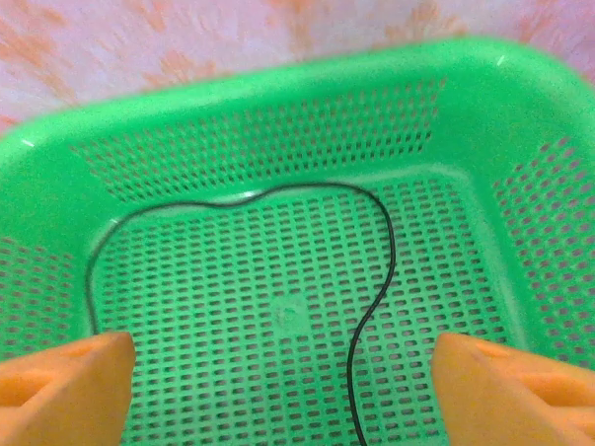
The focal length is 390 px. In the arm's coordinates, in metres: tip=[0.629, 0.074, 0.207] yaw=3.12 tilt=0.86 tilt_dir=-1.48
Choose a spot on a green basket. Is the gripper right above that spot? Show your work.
Green basket: pixel (260, 102)
Going straight down, the gripper lands at: (319, 363)
Error right in the image ≈ -0.026 m
Error up in the image ≈ 0.145 m
Image right, in the arm's axes = (cos(yaw), sin(yaw)) = (cos(3.12), sin(3.12)) = (-1.000, 0.022)
Image up, in the arm's axes = (-sin(yaw), cos(yaw)) = (-0.022, -1.000)
Move = error right · image right + error up · image up = -0.026 · (-1.000, 0.022) + 0.145 · (-0.022, -1.000) = (0.023, -0.146) m
Goal = tip + move = (0.629, 0.074) + (0.023, -0.146) = (0.652, -0.072) m
Length of the move = √(0.023² + (-0.146)²) = 0.148 m
Lined up (within 0.02 m)? 0.148 ≥ 0.02, so no
